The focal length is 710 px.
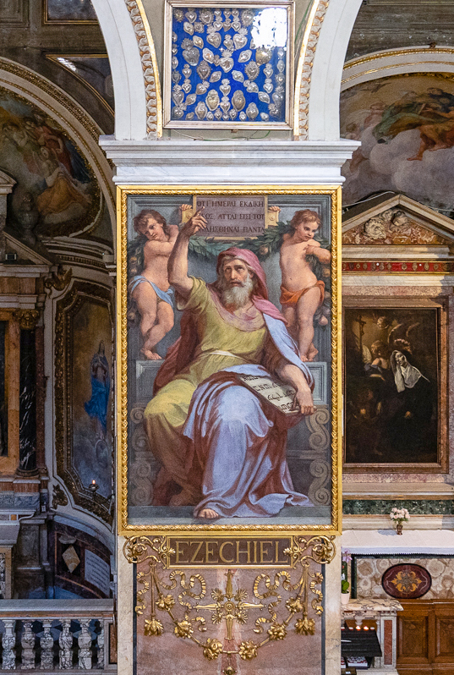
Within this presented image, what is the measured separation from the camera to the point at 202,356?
5.23 meters

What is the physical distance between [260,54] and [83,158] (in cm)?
454

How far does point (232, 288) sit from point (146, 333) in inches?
28.0

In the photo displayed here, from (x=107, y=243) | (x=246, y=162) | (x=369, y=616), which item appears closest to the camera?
(x=246, y=162)

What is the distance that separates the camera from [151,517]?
523cm

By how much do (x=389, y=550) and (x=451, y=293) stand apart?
3.81 m

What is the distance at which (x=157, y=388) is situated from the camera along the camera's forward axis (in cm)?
522

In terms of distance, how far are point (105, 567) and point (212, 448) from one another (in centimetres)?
592

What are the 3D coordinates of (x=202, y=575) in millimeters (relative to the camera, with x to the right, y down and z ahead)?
(-181, 1757, 5230)

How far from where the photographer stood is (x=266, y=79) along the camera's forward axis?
5211mm

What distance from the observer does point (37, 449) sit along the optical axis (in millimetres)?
11469

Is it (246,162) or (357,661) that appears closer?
(246,162)

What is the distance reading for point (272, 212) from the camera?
17.1 feet

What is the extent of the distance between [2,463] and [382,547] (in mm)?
6099

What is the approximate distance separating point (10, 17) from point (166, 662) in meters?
7.10

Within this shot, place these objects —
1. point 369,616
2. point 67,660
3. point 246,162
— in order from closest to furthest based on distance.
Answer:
point 246,162, point 67,660, point 369,616

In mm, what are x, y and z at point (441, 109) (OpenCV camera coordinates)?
(2820, -2992, 9305)

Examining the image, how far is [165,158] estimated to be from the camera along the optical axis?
16.9ft

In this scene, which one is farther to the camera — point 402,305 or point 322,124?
point 402,305

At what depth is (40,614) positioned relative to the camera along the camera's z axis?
276 inches

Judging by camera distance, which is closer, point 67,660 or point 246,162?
point 246,162

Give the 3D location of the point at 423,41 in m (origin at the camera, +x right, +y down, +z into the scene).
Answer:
(2.23, -3.36, 8.06)

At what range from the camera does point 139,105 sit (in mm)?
5191
